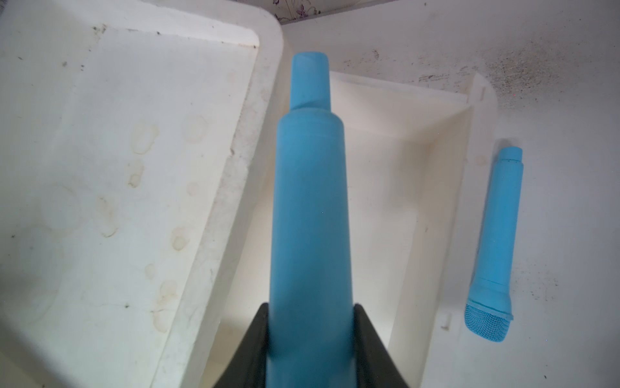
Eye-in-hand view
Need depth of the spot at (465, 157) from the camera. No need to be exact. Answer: Close to 5 inches.
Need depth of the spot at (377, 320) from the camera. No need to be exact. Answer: Close to 7 inches.
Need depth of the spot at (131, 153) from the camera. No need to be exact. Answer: Close to 6 inches.
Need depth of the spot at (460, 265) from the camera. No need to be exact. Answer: Close to 5 inches.
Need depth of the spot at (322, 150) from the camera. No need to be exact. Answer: Close to 3 inches.
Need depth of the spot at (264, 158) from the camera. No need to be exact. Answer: Close to 5 inches.
